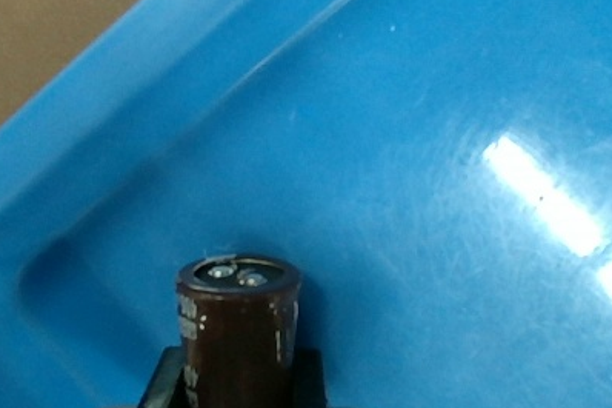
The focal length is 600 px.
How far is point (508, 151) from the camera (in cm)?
14.6
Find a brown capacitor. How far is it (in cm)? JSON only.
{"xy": [237, 302], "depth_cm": 12.5}
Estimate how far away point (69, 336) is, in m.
0.161
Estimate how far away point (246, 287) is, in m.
0.130
